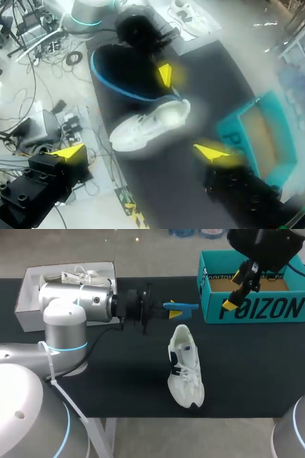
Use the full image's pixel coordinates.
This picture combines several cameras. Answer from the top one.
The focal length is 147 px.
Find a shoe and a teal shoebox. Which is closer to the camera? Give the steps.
Shoe: at (149, 123), depth ≈ 41.2 cm
Teal shoebox: at (261, 134), depth ≈ 50.3 cm
Depths: 41.2 < 50.3
Answer: shoe
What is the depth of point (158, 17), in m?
0.641
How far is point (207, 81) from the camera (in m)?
0.607
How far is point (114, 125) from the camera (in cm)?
52.6
